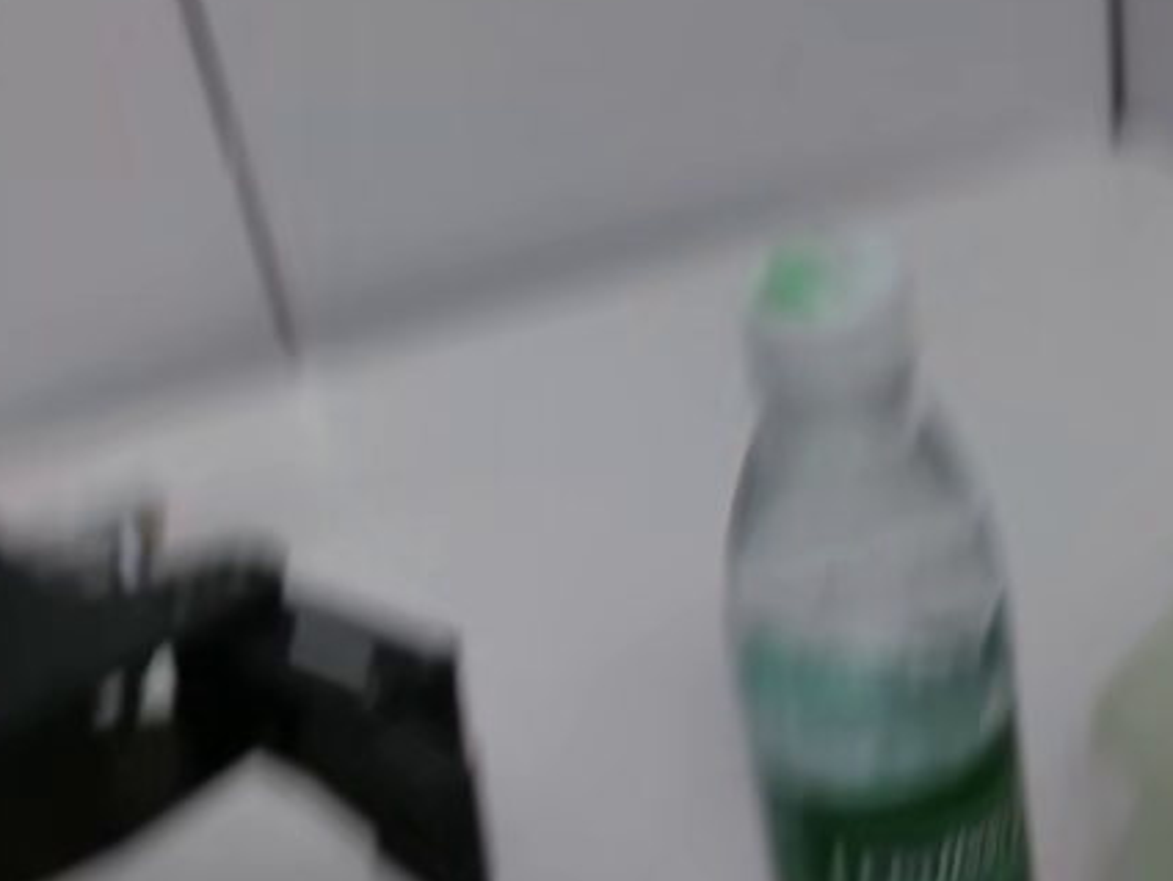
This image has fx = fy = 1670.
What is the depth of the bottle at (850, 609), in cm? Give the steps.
Real size ≈ 6.0 cm
Edges: (726, 620), (1009, 596)
Apparent size = √((1009 − 726)² + (620 − 596)²) = 284 px
Distance = focal length × real size ÷ apparent size = 1670 × 6.0 ÷ 284 = 35.3 cm
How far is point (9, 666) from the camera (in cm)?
27.8
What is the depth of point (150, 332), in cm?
73.5
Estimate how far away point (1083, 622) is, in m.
0.52
